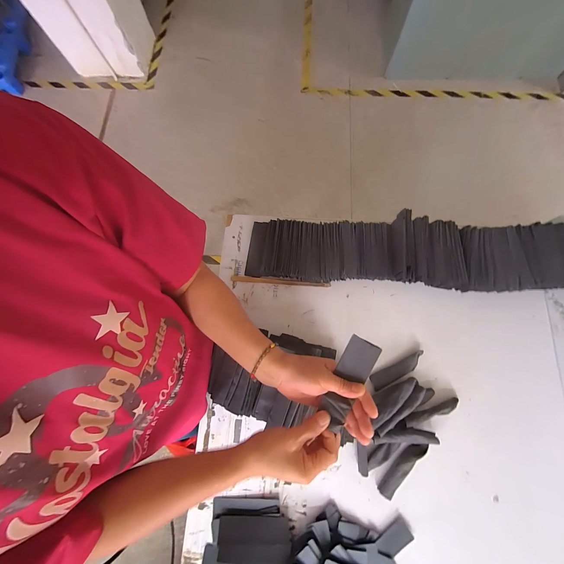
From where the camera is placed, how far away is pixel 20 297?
0.561 feet

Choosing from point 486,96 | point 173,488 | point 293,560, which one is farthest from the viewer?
point 486,96

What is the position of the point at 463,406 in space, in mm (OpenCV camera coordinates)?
(440, 301, 593)

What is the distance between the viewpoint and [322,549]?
0.511 meters

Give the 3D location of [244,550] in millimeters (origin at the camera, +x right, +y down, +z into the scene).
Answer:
(-80, 566, 517)

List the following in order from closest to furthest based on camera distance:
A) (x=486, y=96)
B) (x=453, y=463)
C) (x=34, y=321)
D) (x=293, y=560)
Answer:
1. (x=34, y=321)
2. (x=293, y=560)
3. (x=453, y=463)
4. (x=486, y=96)

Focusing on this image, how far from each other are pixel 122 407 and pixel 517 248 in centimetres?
84.0

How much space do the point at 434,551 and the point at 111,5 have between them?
2956 millimetres

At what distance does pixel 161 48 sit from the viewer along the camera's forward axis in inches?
77.33

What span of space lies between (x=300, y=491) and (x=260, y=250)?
577mm

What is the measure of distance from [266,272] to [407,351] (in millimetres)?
410

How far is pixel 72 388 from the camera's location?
211mm

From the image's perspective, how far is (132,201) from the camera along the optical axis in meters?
0.253

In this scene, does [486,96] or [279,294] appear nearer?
[279,294]

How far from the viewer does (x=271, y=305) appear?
0.661 meters

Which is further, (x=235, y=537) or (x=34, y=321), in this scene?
(x=235, y=537)

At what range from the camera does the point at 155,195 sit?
0.287 meters

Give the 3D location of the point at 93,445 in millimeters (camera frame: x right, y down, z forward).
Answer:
(-186, 161, 242)

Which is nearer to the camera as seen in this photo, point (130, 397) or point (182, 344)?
point (130, 397)

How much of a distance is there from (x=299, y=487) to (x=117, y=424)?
1.584ft

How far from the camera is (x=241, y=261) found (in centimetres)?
69.3

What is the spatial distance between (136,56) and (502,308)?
8.541 ft

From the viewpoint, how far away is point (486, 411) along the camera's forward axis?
0.590 meters
